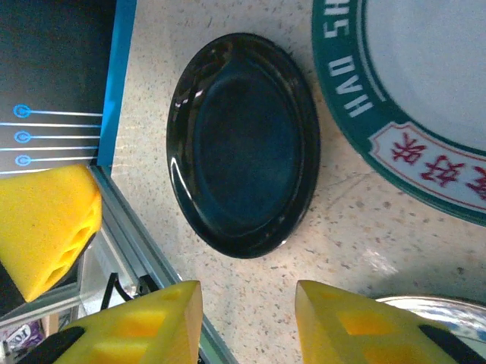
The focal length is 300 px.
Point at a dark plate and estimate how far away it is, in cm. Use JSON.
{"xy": [244, 147], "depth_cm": 20.8}
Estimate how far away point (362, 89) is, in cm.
13.9
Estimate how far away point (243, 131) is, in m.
0.207
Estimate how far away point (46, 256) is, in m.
0.122
